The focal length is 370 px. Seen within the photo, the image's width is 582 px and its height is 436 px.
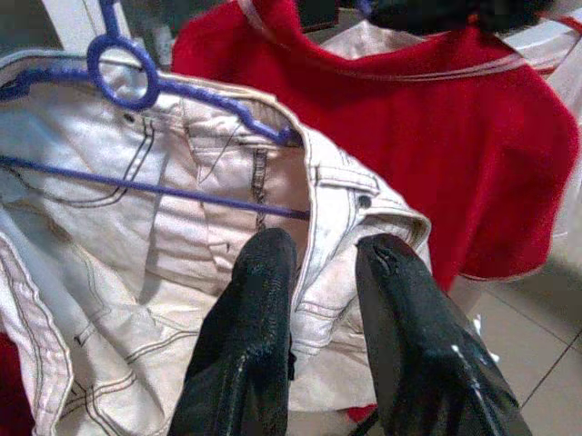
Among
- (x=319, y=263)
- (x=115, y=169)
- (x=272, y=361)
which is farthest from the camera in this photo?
(x=115, y=169)

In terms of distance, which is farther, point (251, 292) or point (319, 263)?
point (319, 263)

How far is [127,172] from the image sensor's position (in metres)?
0.245

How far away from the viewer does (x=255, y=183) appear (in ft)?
0.771

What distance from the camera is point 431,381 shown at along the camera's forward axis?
0.061 meters

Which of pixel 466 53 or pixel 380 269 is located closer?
pixel 380 269

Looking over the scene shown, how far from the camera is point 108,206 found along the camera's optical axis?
25.7cm

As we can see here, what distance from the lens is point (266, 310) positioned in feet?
0.221

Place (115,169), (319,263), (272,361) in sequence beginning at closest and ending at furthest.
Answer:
1. (272,361)
2. (319,263)
3. (115,169)

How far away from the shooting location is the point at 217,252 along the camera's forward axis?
262mm

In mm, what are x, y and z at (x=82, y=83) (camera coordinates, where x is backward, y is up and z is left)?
(-219, 80, 126)

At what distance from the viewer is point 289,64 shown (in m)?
0.322

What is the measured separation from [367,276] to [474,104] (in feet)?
0.864

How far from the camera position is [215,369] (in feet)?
0.198

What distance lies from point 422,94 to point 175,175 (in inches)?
8.04

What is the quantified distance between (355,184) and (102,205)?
0.178 meters

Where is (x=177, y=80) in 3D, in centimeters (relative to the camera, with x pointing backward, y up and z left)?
(-19.9, 7.4, 6.3)

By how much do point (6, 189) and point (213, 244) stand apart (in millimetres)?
143

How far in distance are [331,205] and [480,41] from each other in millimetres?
191

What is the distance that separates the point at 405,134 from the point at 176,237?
0.206 m

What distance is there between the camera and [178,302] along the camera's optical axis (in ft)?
0.961

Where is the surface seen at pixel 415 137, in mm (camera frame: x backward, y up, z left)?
(-317, 68, -103)
